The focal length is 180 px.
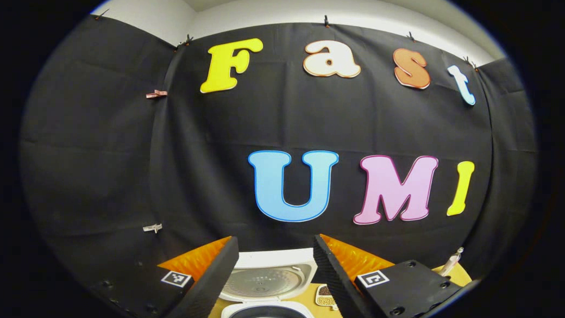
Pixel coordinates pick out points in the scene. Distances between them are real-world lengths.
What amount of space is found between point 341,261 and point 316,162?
53.5 centimetres

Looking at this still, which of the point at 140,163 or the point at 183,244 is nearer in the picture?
the point at 140,163

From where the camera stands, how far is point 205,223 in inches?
26.14

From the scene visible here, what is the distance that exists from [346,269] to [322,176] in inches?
21.32

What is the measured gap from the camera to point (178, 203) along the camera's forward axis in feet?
2.19

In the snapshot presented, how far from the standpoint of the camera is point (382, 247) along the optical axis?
0.55 m

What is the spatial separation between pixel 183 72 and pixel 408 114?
1.08 meters

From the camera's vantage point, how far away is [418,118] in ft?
1.72

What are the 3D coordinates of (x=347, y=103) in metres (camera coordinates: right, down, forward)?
(0.246, -0.239, 0.593)

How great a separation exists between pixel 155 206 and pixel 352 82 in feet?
3.48

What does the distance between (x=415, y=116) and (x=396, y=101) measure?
0.352 ft

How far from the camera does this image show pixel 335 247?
0.12 metres

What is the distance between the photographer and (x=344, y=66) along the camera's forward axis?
1.904ft

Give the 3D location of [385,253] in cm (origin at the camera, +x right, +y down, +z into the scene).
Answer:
(44.6, 45.0, 53.7)

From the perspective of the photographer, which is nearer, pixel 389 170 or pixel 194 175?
pixel 389 170

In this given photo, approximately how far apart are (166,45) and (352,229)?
1.39 m

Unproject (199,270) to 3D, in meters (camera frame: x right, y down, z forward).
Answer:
(-0.051, 0.079, 0.078)

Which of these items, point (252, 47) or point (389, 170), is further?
point (252, 47)

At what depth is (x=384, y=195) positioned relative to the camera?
21.96 inches

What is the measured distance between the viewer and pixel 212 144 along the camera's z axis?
676 mm

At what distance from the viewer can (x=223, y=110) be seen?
0.66 meters
